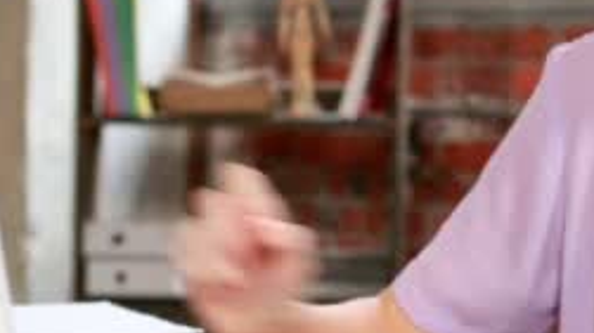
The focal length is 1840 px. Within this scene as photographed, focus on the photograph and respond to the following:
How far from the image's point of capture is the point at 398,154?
147 inches

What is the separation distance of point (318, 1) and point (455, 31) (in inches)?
12.1

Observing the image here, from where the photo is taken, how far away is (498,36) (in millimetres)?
3893

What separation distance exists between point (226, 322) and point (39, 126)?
286 cm

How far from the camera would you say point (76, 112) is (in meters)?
3.95

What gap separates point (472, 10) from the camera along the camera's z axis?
3.94m

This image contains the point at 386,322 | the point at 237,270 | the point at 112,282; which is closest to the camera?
the point at 237,270

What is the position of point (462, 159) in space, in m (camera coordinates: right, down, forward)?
(0.36, -0.02, 3.93)

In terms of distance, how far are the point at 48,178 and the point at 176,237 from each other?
3056 mm

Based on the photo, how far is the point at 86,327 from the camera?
5.09 feet

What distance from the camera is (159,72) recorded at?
14.4 ft

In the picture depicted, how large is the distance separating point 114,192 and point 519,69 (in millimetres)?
1056

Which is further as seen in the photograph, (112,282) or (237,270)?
(112,282)

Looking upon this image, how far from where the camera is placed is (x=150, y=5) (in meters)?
4.36

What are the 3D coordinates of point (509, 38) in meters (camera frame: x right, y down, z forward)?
(0.45, -0.27, 3.87)

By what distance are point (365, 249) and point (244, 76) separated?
55cm

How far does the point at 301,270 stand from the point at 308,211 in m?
3.06

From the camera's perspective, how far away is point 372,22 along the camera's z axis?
12.6ft

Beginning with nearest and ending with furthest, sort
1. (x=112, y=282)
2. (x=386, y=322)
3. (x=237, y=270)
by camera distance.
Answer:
(x=237, y=270) < (x=386, y=322) < (x=112, y=282)

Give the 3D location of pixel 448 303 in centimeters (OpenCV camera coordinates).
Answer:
(13, 12, 157)

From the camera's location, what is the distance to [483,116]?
3901 mm

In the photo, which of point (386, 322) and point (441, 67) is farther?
point (441, 67)

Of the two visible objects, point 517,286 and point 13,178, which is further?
point 13,178
